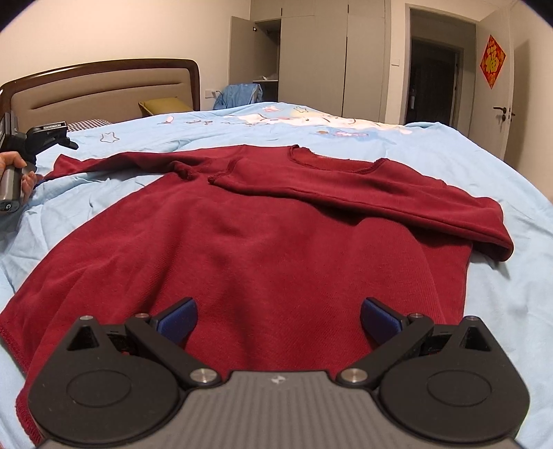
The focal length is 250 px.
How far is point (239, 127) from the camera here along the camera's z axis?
2.834 ft

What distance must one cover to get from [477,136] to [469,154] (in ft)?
6.911

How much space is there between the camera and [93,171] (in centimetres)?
35.0

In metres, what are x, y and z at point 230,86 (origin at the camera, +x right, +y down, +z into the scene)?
(-0.581, -1.860, 2.647)

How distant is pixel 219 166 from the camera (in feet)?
1.127

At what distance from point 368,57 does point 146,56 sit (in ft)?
7.601

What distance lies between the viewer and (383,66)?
2.196 m

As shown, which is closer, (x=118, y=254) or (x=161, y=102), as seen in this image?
(x=118, y=254)

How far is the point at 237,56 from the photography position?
265.2cm

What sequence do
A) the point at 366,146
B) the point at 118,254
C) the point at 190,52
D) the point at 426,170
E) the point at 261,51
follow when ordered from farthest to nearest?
the point at 261,51
the point at 190,52
the point at 366,146
the point at 426,170
the point at 118,254

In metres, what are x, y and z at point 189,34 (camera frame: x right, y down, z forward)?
(-0.943, -2.189, 1.935)

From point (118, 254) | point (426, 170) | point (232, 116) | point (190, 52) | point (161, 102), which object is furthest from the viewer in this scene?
point (190, 52)

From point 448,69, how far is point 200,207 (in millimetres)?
4892

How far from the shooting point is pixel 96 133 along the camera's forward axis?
2.284 feet

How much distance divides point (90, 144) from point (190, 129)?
0.384 meters

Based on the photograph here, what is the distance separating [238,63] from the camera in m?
2.717

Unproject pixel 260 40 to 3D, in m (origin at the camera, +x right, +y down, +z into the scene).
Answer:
(-0.257, -2.835, 2.814)

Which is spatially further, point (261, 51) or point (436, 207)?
point (261, 51)

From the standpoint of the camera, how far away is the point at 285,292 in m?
0.162

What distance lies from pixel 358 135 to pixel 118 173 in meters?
0.664

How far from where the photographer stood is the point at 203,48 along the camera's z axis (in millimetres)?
2190

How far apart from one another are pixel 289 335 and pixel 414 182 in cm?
26.9

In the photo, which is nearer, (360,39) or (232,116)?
(232,116)
